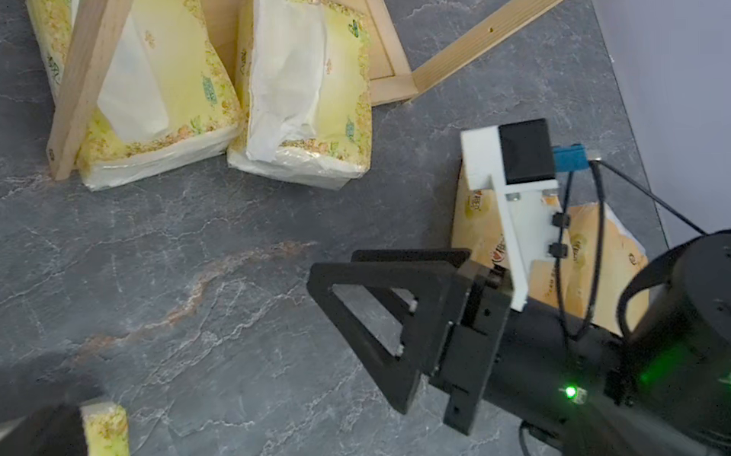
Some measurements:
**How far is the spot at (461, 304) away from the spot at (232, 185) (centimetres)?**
About 18.8cm.

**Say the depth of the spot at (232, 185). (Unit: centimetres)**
About 36.5cm.

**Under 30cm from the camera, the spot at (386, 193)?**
No.

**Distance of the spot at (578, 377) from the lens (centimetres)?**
About 25.5cm.

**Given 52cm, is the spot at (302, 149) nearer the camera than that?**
Yes.

